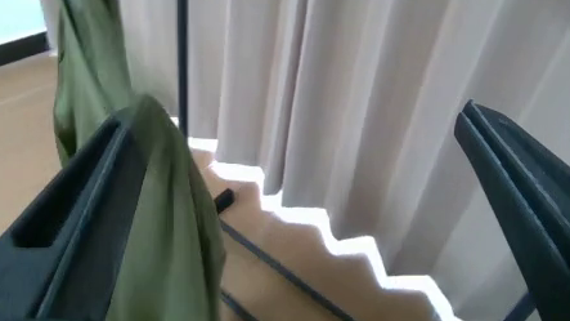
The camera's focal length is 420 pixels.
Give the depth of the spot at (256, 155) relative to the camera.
113.9 cm from the camera.
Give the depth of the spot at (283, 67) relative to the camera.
89.4 cm from the camera.
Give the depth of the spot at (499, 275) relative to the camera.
89.7 cm from the camera.
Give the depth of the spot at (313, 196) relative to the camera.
110.0 cm from the camera.
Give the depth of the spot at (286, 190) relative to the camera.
113.0 cm from the camera.
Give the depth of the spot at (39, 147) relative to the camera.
140.1 cm from the camera.
